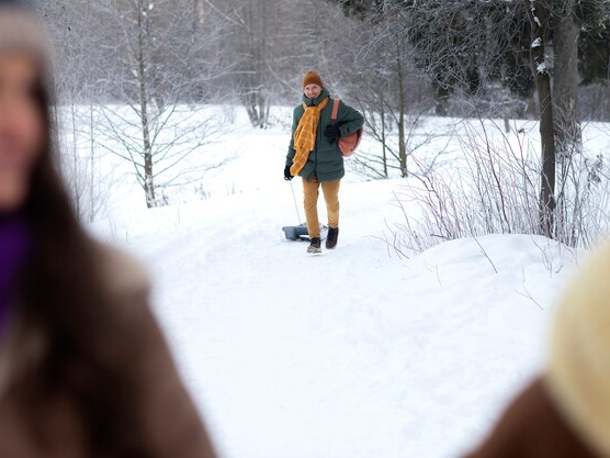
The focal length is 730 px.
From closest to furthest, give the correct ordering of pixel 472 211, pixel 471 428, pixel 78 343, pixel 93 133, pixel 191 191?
pixel 78 343 < pixel 471 428 < pixel 472 211 < pixel 93 133 < pixel 191 191

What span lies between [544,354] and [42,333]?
0.72 metres

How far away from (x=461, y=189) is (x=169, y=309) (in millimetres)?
3036

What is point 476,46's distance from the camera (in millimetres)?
7942

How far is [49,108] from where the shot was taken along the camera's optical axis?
45.0 inches

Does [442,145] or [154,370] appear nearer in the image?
[154,370]

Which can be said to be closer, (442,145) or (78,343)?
(78,343)

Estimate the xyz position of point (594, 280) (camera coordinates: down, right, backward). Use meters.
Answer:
(0.06, 0.34, -0.86)

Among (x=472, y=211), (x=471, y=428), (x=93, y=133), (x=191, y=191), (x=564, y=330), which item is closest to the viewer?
(x=564, y=330)

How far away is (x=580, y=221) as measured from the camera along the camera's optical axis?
631cm

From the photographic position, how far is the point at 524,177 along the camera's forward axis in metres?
6.55

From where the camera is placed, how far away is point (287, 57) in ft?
96.2

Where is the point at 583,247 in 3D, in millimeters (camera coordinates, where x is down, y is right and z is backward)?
(152, 2272, -5961)

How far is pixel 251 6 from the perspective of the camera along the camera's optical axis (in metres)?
30.6

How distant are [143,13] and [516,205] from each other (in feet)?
38.2

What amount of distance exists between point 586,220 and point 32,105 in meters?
6.06

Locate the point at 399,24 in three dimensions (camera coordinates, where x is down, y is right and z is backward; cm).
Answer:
(-226, 105, -814)

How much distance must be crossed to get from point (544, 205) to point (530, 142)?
100 centimetres

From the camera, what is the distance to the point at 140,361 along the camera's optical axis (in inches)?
46.0

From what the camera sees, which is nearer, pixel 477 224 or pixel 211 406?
pixel 211 406

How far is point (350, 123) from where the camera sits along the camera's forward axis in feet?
25.5

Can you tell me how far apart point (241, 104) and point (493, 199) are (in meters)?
22.0

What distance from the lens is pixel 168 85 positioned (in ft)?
54.9
